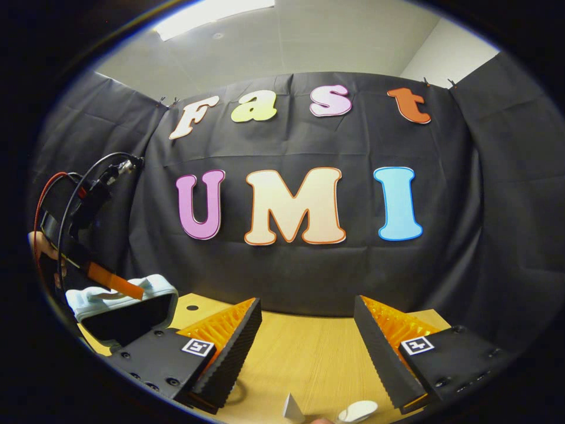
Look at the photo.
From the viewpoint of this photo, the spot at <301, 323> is 0.624 m away.
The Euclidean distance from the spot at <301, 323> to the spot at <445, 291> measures 0.698 m.
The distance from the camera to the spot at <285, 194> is 0.752 m.
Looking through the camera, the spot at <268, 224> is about 0.742 m away.
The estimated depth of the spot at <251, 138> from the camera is 0.844 m.
